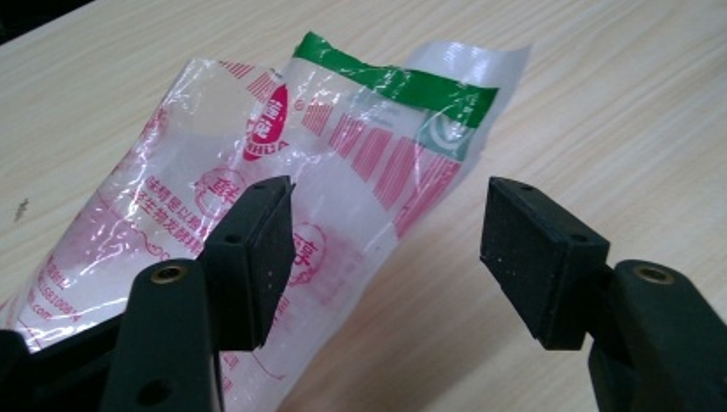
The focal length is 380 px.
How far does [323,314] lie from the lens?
4.39 inches

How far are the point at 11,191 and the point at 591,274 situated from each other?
0.305m

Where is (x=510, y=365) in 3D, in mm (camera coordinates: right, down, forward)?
(53, 57, 136)

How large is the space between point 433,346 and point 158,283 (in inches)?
4.19

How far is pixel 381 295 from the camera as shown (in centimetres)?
15.8

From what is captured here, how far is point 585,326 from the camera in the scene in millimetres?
76

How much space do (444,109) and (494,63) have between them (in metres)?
0.018

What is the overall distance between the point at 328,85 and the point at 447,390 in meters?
0.115

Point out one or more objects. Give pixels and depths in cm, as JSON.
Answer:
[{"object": "bag", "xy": [361, 144], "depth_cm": 11.9}]

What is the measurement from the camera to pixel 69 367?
0.206 feet

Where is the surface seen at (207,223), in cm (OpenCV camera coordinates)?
(-5.4, 0.6, 13.2)

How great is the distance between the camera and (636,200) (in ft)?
0.520

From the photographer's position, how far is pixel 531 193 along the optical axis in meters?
0.094

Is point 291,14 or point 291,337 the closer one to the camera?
point 291,337

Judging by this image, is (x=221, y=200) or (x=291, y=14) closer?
(x=221, y=200)

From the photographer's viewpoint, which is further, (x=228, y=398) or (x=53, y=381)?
(x=228, y=398)

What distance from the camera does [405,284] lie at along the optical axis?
0.518ft

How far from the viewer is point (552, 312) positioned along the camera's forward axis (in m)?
0.077
